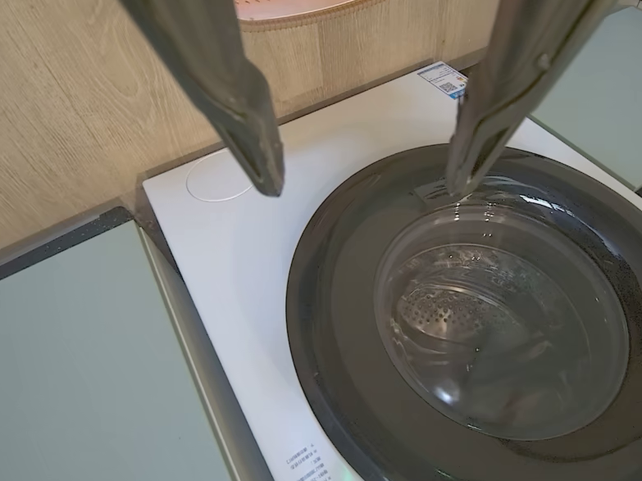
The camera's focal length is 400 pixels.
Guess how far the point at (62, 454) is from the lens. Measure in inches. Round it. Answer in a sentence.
The point at (62, 454) is at a depth of 18 inches.
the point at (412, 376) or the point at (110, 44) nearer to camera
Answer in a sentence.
Comparing the point at (412, 376) with the point at (110, 44), the nearer to the camera is the point at (412, 376).
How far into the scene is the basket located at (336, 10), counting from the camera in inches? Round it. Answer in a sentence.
The picture puts the basket located at (336, 10) at a depth of 19 inches.
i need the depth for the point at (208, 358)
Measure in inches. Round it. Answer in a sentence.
The point at (208, 358) sits 20 inches from the camera.
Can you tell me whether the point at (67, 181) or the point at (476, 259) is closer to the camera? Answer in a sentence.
Comparing the point at (67, 181) with the point at (476, 259), the nearer to the camera is the point at (476, 259).
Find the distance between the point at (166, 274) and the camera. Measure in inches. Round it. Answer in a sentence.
Along the camera's viewing axis, the point at (166, 274) is 23 inches out.
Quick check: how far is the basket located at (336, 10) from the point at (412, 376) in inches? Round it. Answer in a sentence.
The straight-line distance between the basket located at (336, 10) and the point at (412, 376) is 17 inches.
